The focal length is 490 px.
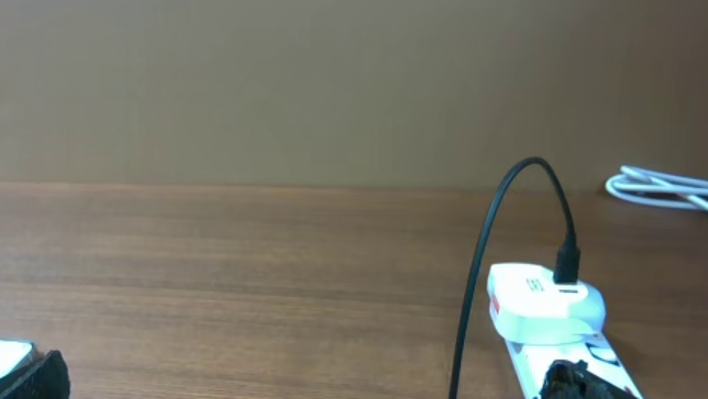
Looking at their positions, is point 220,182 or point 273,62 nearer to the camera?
point 273,62

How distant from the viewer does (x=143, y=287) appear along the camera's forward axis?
430mm

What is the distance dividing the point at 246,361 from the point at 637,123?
1.760 ft

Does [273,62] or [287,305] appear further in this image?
[273,62]

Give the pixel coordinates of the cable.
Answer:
[470,292]

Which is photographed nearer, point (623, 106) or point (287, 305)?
point (287, 305)

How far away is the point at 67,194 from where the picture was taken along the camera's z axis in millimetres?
606

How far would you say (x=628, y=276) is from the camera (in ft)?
1.571

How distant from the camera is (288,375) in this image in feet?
1.127

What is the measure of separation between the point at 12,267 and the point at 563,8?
2.091ft

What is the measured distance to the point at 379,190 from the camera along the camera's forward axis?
2.090 ft

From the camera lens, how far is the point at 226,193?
0.617m

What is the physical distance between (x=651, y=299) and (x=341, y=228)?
29.1 cm

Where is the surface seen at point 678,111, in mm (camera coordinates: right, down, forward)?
(379, -103, 615)

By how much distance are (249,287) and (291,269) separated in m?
0.047

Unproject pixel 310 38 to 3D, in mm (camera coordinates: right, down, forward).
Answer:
(-52, -187, 570)

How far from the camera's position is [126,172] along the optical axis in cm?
63.7

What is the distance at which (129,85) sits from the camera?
588 mm
